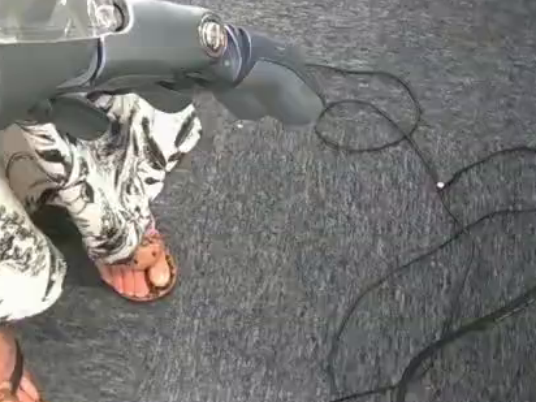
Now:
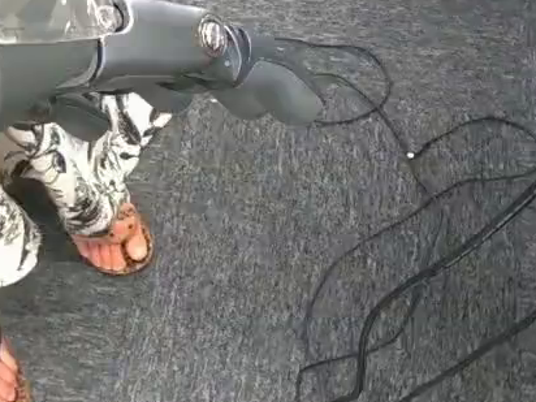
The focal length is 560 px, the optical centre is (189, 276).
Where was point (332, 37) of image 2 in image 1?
[360, 63]
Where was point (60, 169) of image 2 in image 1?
[88, 200]
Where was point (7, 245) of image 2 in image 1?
[33, 276]
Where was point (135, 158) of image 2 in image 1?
[160, 183]
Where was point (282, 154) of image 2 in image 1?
[309, 181]
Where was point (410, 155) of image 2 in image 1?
[440, 185]
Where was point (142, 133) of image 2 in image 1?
[167, 158]
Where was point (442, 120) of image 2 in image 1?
[474, 149]
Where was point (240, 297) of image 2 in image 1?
[264, 327]
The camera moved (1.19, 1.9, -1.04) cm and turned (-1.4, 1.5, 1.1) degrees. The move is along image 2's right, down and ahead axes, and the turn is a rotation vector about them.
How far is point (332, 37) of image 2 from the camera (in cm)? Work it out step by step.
Same point in image 1: (360, 63)
Lens distortion: small
Without the rotation = (360, 63) rotated by (1.4, -1.5, -1.1) degrees = (341, 46)
Shift in x = 341 − 332 = 9 px, too small to triangulate
Estimated depth ≈ 84.9 cm
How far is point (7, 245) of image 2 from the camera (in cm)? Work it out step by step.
Same point in image 1: (33, 276)
Lens distortion: small
Without the rotation = (33, 276) rotated by (1.4, -1.5, -1.1) degrees = (17, 265)
Shift in y = 265 − 245 = 20 px
Pixels from centre = 265 − 276 = -11 px
Depth = (focal length × move down − pixels from centre × move ahead) ÷ shift = (560 × 1.9 − (-11) × (-1.04)) ÷ 20 = (1064 − 11.44) ÷ 20 = 1052.56 ÷ 20 = 52.6 cm
